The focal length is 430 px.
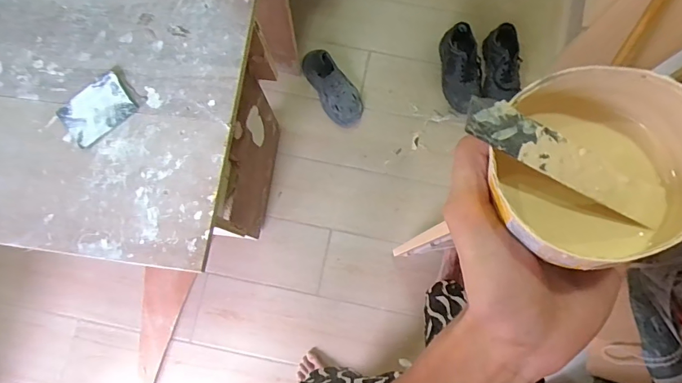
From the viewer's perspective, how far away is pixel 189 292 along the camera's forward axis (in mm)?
1255

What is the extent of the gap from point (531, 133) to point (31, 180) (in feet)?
2.551

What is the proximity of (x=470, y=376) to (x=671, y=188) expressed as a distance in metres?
0.130

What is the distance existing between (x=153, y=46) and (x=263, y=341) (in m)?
0.838

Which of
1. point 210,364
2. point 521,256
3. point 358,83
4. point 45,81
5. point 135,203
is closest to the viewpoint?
point 521,256

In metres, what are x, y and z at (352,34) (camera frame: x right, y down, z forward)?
(0.038, -0.520, 1.431)

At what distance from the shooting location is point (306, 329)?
1.236 metres

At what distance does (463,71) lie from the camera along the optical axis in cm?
132.0

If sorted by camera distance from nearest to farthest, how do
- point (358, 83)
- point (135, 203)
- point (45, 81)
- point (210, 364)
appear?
point (135, 203) → point (45, 81) → point (210, 364) → point (358, 83)

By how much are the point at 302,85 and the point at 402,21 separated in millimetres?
399

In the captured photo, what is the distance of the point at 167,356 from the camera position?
119.9 centimetres

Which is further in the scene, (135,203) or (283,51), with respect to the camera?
(283,51)

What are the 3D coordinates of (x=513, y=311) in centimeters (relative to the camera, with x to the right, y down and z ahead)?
(8.0, 5.6, 20.0)

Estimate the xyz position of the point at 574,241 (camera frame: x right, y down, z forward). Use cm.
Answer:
(11.0, 2.4, 20.4)

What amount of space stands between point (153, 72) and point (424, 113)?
0.861 meters

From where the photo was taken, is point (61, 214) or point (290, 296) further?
point (290, 296)

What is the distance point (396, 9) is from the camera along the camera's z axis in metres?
1.428

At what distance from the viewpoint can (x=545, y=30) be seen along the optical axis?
4.469 feet

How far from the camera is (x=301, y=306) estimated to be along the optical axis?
1253 mm

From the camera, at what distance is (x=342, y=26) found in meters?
1.451

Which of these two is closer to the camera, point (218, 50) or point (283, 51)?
point (218, 50)

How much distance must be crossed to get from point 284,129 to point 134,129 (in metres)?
0.691

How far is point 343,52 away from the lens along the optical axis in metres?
1.414
